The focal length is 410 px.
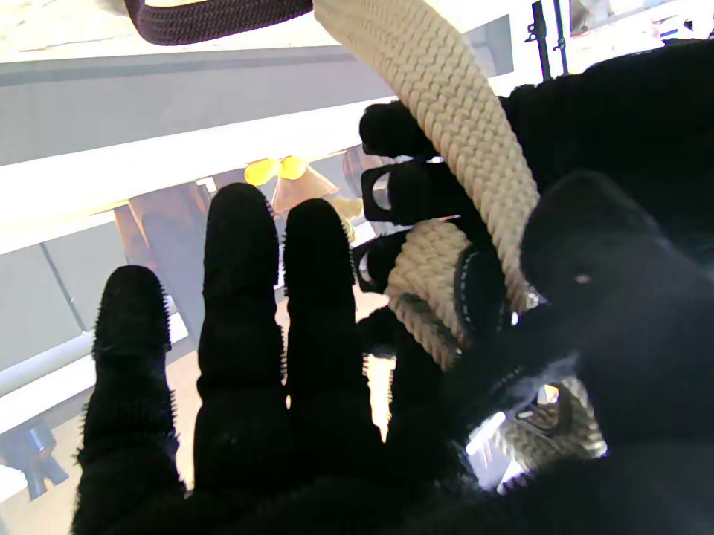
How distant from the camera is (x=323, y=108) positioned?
58.2cm

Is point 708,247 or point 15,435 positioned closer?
point 708,247

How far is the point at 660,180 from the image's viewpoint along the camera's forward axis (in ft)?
0.41

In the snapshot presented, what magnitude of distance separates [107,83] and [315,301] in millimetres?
413

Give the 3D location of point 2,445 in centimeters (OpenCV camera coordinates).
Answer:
(-27.6, 13.9, 28.5)

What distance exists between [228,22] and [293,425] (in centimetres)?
36.5

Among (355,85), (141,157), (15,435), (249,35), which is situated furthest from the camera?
(355,85)

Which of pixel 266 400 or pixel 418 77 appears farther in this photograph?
pixel 418 77

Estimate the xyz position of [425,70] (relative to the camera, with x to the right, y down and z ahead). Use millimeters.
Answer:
(20, -60, 127)

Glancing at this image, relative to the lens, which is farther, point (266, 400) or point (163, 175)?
point (163, 175)

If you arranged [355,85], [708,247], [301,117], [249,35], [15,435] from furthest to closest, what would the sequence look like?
[355,85] → [301,117] → [249,35] → [15,435] → [708,247]

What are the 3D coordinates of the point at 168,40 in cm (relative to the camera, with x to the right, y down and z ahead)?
(-15.7, -18.9, 32.1)

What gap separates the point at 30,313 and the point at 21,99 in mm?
188

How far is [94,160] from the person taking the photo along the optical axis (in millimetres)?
358

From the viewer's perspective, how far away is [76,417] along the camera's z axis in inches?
12.69

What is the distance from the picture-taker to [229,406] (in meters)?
0.08

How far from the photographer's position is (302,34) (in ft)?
1.69

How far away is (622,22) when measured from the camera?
2.34 m

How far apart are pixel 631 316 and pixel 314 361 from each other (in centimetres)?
6.2

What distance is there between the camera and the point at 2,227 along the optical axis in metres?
0.30

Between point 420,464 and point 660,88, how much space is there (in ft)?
0.41

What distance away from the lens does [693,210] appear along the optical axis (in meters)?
0.12

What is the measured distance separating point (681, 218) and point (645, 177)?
16 mm
